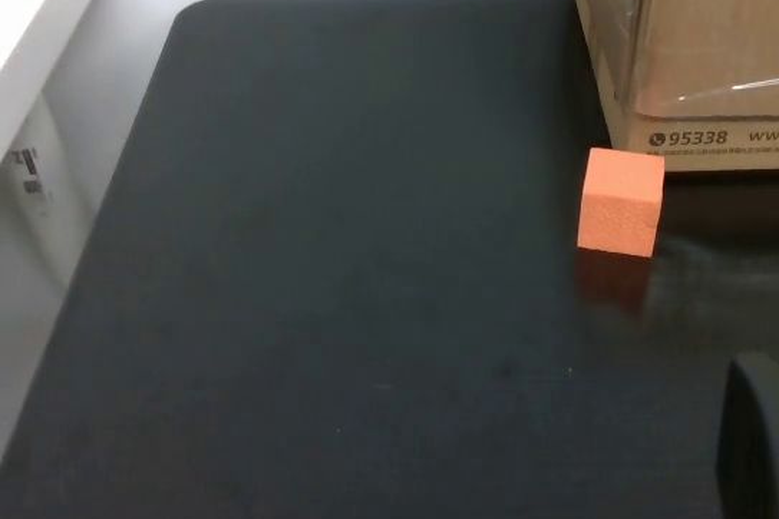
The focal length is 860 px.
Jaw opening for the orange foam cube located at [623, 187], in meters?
0.036 meters
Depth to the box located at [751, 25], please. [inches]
16.0 inches
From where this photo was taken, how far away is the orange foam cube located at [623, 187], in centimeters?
41.5 centimeters
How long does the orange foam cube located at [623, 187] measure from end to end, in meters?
0.051 meters
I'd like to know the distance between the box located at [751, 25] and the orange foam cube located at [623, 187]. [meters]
0.095 meters
